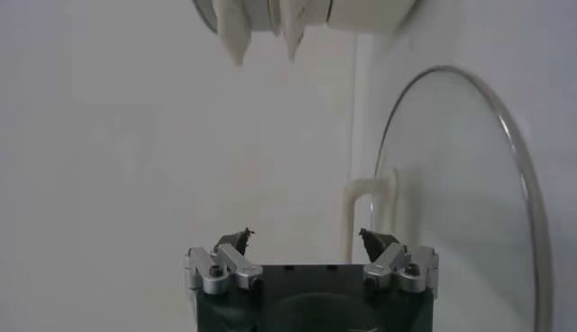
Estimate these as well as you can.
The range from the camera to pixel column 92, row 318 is 59.7 cm.
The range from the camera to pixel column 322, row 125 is 62.3 cm.
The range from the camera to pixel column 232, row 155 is 61.2 cm.
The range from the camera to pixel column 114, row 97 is 58.5 cm.
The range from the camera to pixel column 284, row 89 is 61.3 cm.
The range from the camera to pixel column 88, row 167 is 58.3 cm.
